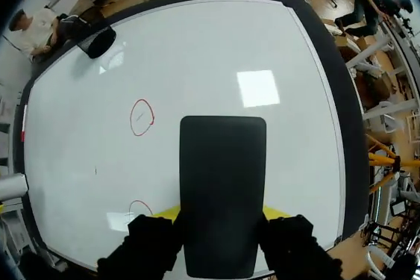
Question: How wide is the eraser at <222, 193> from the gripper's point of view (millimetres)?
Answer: Best guess: 49 millimetres.

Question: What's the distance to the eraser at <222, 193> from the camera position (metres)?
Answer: Roughly 0.086 metres.

